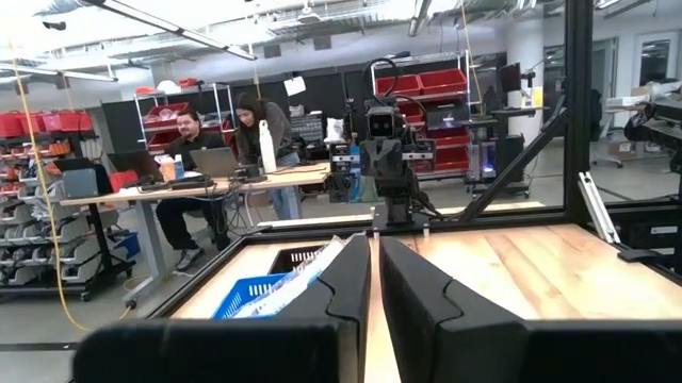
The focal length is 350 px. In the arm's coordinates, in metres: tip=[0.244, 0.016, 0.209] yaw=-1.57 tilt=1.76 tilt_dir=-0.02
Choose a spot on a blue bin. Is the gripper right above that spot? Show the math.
Blue bin: pixel (249, 287)
Going straight down, the gripper lands: below the image
Offset right in the image ≈ -0.159 m
Offset up in the image ≈ 0.361 m
Image right, in the arm's axes = (cos(yaw), sin(yaw)) = (cos(-1.57), sin(-1.57)) = (0.001, -1.000)
Image up, in the arm's axes = (-sin(yaw), cos(yaw)) = (1.000, 0.001)
Move = offset right · image right + offset up · image up = -0.159 · (0.001, -1.000) + 0.361 · (1.000, 0.001) = (0.361, 0.159) m
New position = tip + move = (0.244, 0.016) + (0.361, 0.159) = (0.605, 0.175) m
Distance to move = √(0.361² + 0.159²) = 0.394 m
Lined up (within 0.02 m)? 0.394 ≥ 0.02, so no
